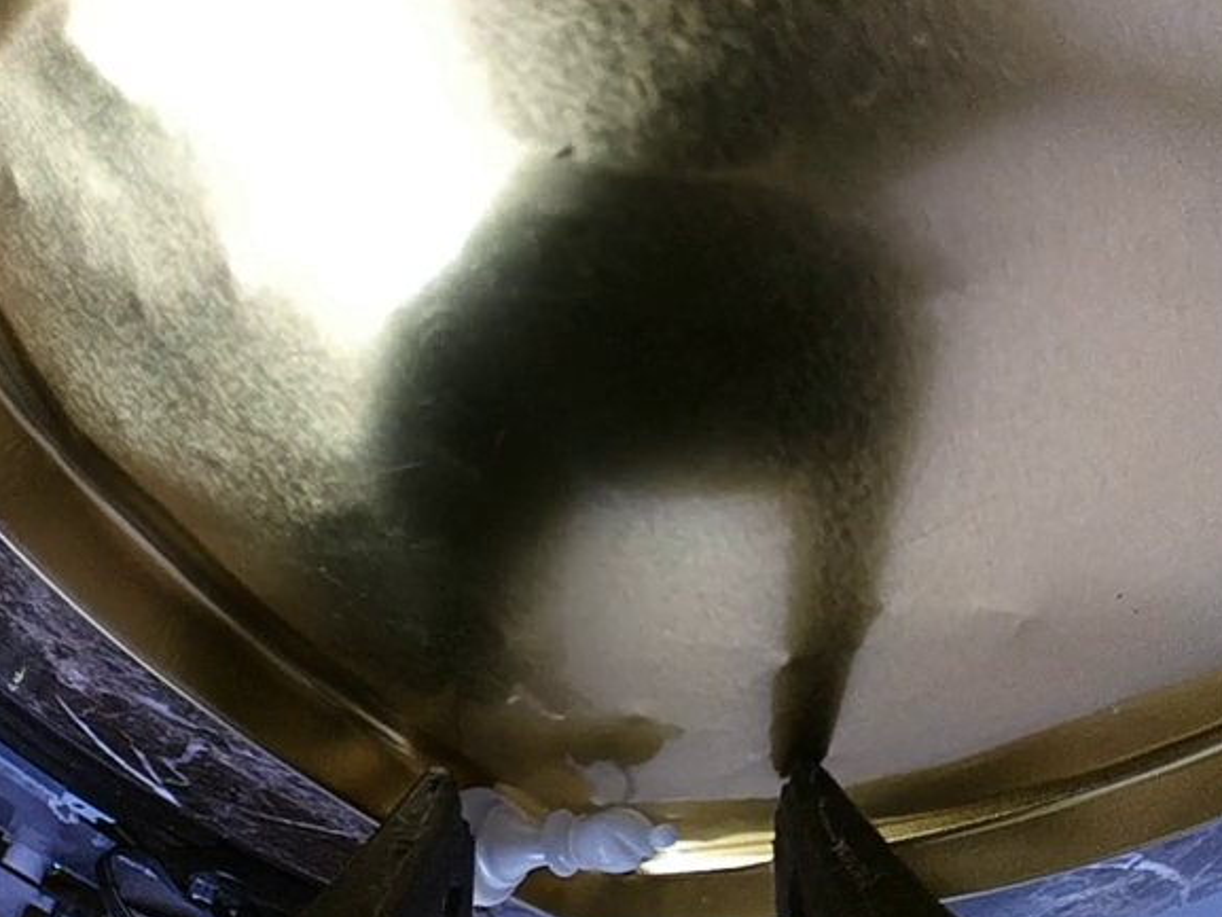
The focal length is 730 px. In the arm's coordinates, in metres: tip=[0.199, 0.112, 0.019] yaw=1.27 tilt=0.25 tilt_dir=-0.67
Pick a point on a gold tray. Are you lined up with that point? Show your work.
Gold tray: at (181, 401)
Going straight down, the gripper lands at: (626, 767)
Gap right in the picture ≈ -0.044 m
Gap up in the picture ≈ 0.063 m
Picture right, in the arm's axes = (cos(yaw), sin(yaw)) = (cos(1.27), sin(1.27)) = (0.296, 0.955)
Picture up, in the arm's axes = (-sin(yaw), cos(yaw)) = (-0.955, 0.296)
Move = gap right × picture right + gap up × picture up = -0.044 × (0.296, 0.955) + 0.063 × (-0.955, 0.296) = (-0.073, -0.023) m
Target = tip + move = (0.199, 0.112) + (-0.073, -0.023) = (0.126, 0.089) m
Length of the move = √((-0.073)² + (-0.023)²) = 0.077 m
Lined up (within 0.02 m)? 0.077 ≥ 0.02, so no
